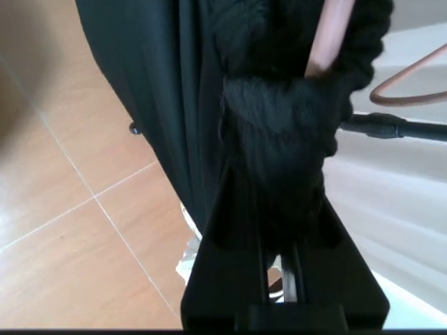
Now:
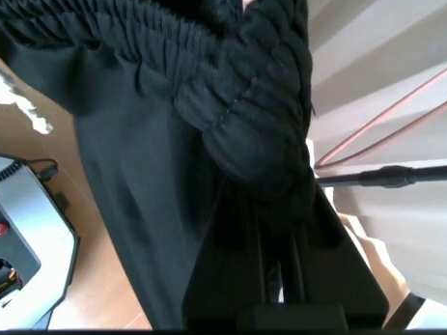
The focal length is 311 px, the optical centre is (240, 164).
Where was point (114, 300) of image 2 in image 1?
[32, 196]
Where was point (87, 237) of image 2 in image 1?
[5, 118]
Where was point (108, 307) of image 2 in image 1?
[24, 202]
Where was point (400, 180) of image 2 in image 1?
[390, 130]
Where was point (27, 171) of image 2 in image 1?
out of view
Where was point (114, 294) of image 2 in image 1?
[33, 190]
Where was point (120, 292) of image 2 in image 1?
[40, 188]
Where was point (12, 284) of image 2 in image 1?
out of view
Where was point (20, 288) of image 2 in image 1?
out of view
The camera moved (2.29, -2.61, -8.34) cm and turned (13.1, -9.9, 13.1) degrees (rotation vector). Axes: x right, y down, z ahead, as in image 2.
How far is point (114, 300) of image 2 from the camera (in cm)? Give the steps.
Match in image 1: (32, 196)
Lens distortion: small
Corrected for the turn = (32, 196) rotated by (-13.1, 9.9, -13.1) degrees = (111, 304)
Parallax in y = 304 - 300 = 4 px, too small to triangulate
Depth by eye ≈ 107.1 cm
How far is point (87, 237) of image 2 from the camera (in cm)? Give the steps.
Match in image 1: (5, 118)
Lens distortion: too large to triangulate
Depth by eye ≈ 103.1 cm
